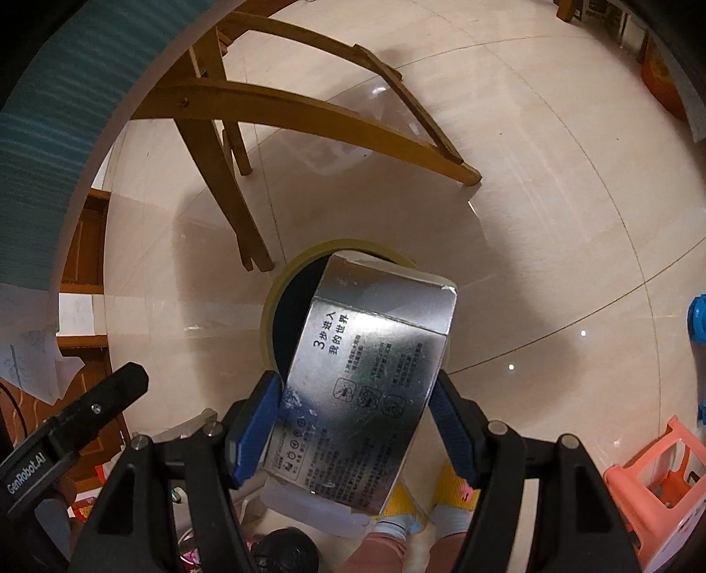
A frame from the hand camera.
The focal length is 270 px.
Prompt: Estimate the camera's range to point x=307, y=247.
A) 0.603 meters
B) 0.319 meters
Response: A

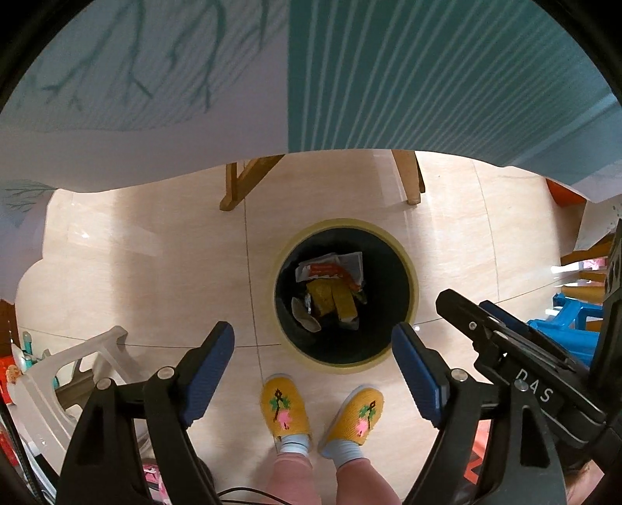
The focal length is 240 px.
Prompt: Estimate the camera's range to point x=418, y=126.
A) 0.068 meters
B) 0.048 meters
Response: A

